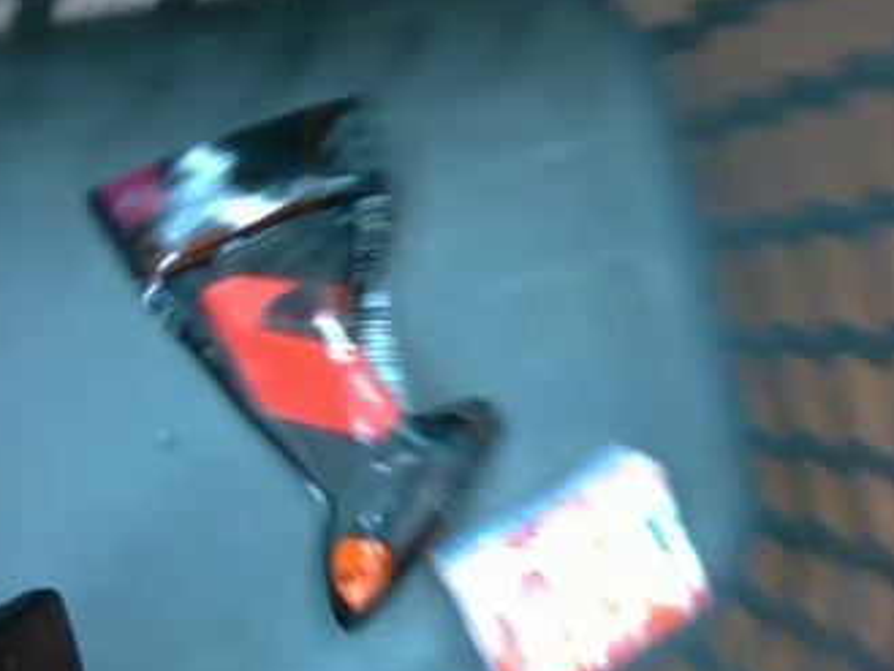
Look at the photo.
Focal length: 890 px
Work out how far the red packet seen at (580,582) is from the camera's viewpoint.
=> About 26.6 centimeters.
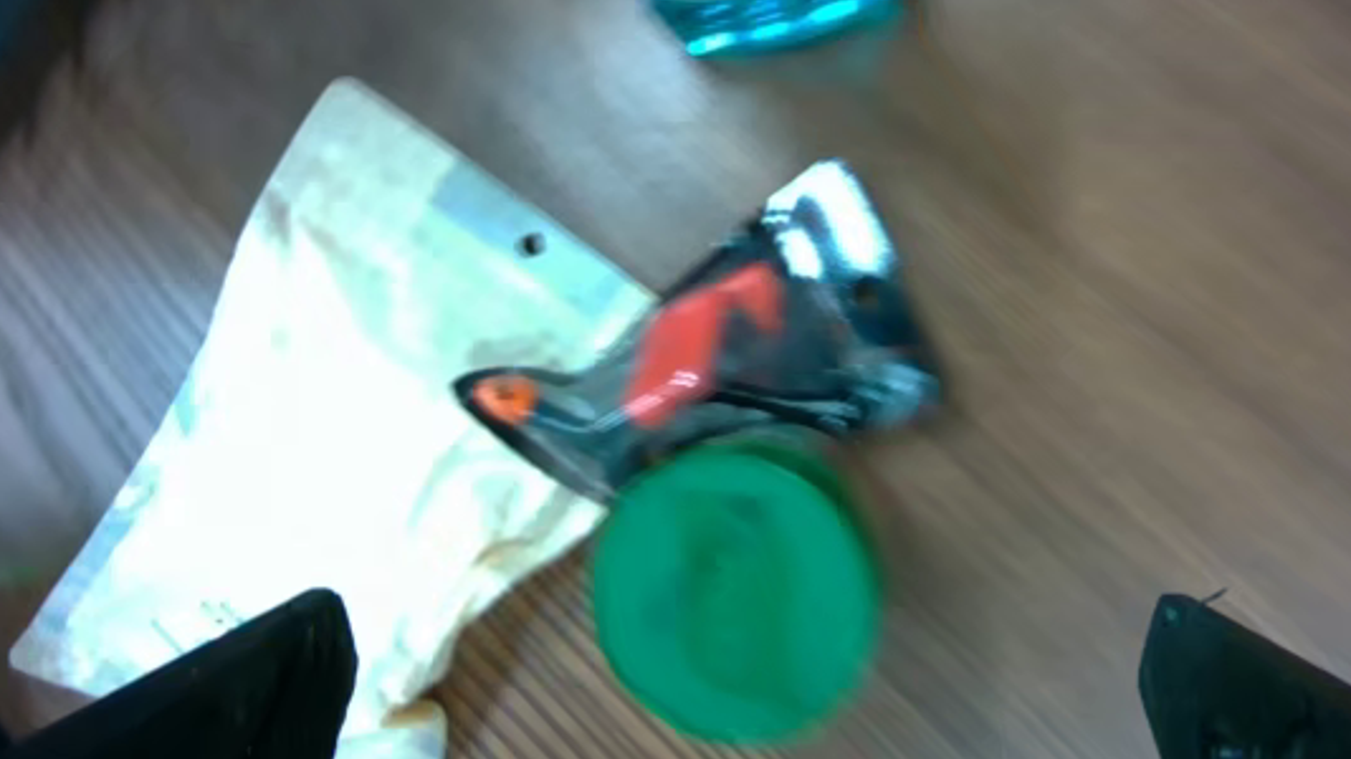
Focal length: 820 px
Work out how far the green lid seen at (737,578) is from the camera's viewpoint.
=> About 18.3 centimeters.
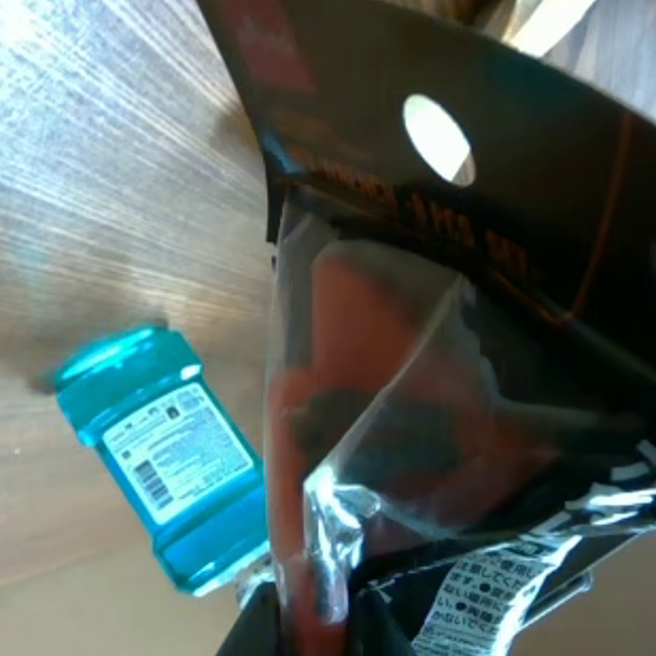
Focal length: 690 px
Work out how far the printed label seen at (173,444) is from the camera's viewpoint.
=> About 35.6 centimeters.
